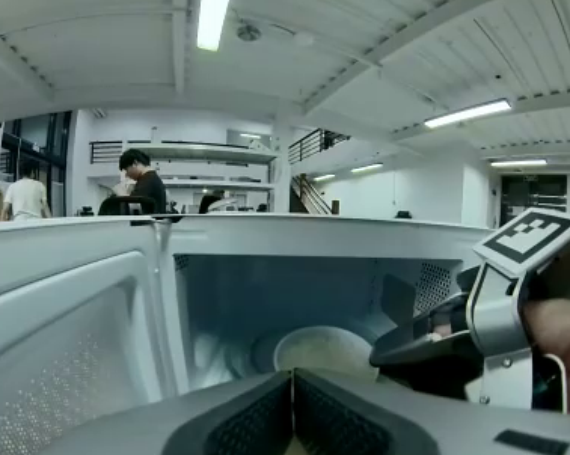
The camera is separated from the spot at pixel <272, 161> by 134.1 inches.
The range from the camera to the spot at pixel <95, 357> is 4.0 inches.
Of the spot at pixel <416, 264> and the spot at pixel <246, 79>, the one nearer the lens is the spot at pixel <416, 264>.
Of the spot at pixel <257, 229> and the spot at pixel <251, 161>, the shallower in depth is the spot at pixel <257, 229>.
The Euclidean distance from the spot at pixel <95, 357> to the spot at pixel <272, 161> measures 136.7 inches.
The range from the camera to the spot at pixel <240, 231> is 7.6 inches.
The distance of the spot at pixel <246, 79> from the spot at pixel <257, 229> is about 133.0 inches.
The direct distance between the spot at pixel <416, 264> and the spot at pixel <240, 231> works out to 9.4 inches.
